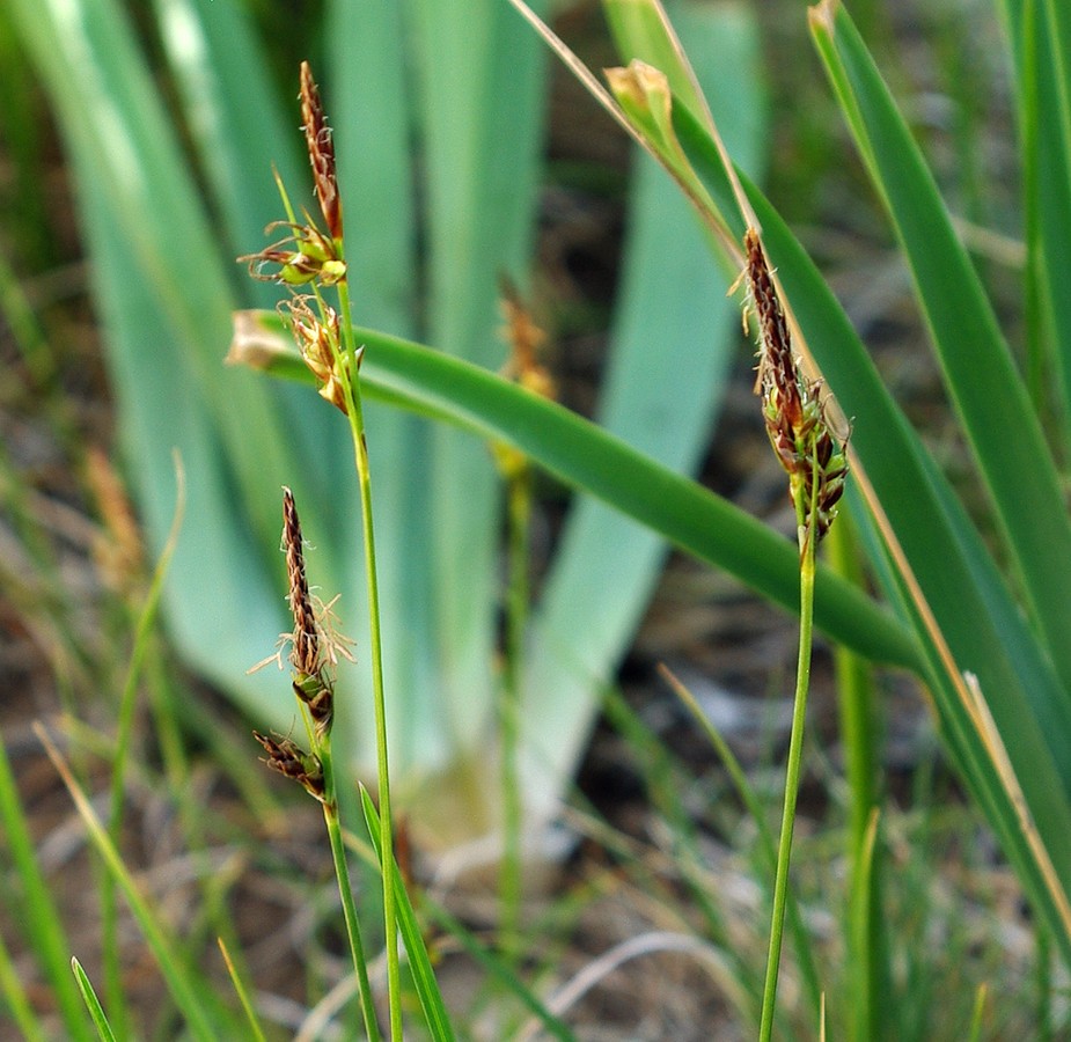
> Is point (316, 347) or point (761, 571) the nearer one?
Point (316, 347).
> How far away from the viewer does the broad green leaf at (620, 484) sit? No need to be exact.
164 mm.
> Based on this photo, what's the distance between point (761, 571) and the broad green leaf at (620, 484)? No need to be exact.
15 mm.
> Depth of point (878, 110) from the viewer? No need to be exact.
158 mm.
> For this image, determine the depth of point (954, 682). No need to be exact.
161 mm.
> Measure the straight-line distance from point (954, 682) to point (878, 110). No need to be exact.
48 mm.
